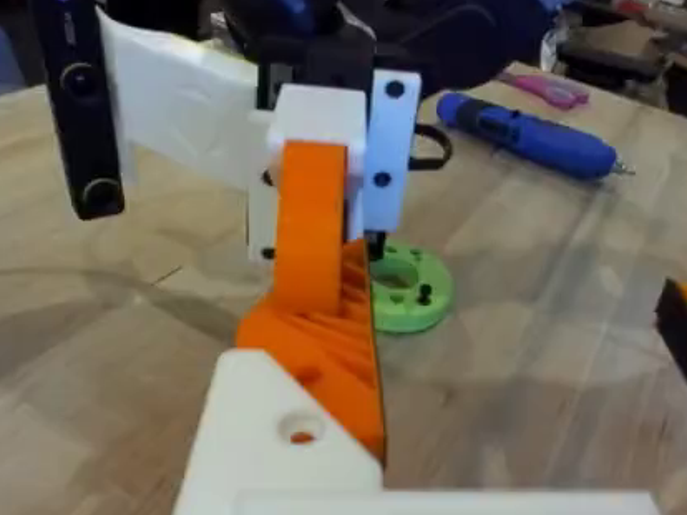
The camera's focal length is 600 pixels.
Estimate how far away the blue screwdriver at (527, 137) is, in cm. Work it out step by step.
True size ≈ 23.4 cm
Edges: (437, 107), (630, 172)
Size in the image = √((630 - 437)² + (172 - 107)²) = 204 px
Distance from the camera = focal length · true size / size in the image = 600 · 23.4 / 204 = 68.8 cm
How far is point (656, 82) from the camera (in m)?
1.402
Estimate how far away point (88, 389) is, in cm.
33.8
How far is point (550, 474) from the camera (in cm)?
34.4
